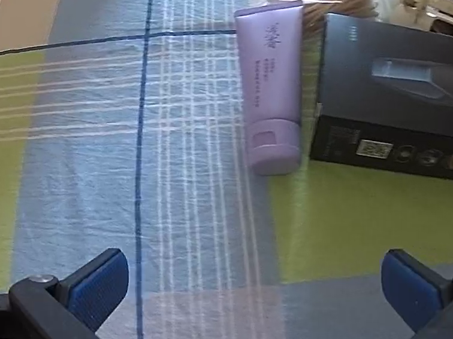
[request] Let's figure out how wide the purple tube is. (Unit: inches) Leave out the unit.
[reply] 1.3
